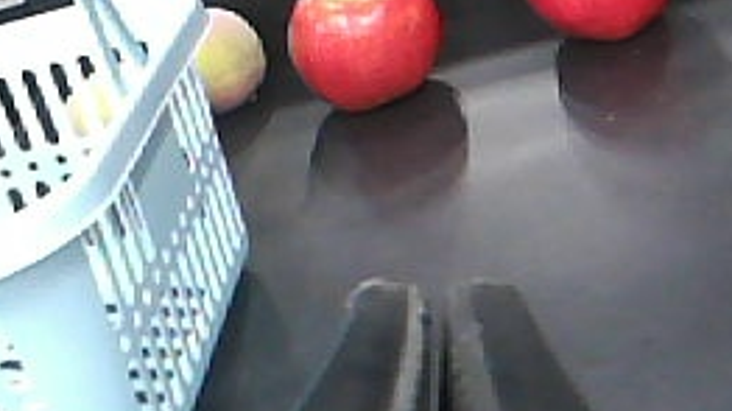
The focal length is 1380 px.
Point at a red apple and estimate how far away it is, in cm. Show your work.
Location: (367, 29)
Edges: (289, 36), (440, 36)
Apparent size = 440 - 289 = 151 px
True size ≈ 9.6 cm
Distance from the camera = focal length · true size / apparent size = 1380 · 9.6 / 151 = 87.7 cm
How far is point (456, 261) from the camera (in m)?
0.692
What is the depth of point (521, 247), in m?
0.685
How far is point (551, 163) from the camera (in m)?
0.758
